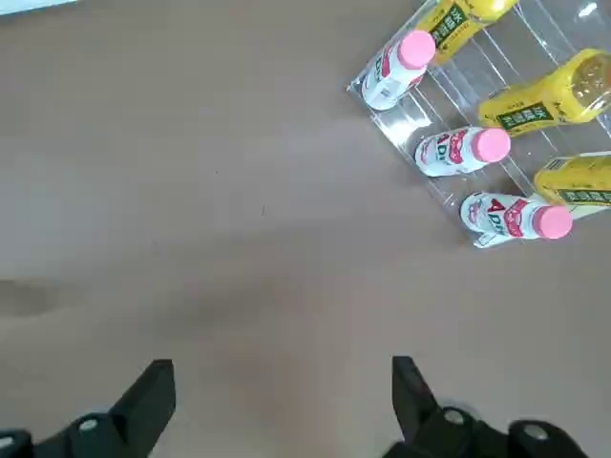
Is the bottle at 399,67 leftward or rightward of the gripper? right
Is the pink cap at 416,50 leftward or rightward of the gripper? right
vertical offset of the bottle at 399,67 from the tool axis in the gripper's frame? up by 211 mm
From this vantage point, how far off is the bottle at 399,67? 427 mm
